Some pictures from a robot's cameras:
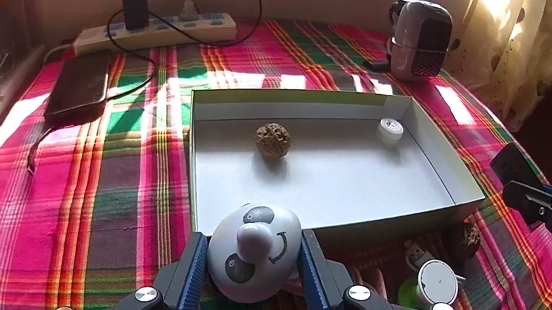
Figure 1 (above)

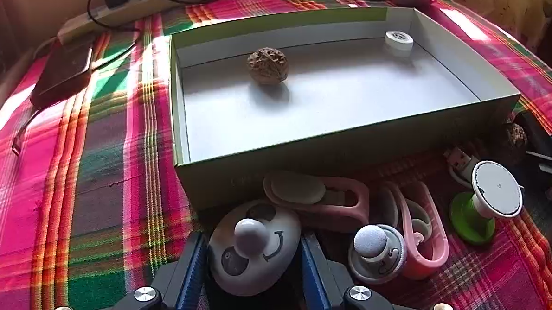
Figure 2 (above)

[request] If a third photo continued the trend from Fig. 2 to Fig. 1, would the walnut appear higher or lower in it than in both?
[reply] lower
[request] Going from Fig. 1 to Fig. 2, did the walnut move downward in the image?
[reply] no
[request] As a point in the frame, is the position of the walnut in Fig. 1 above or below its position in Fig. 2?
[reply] below
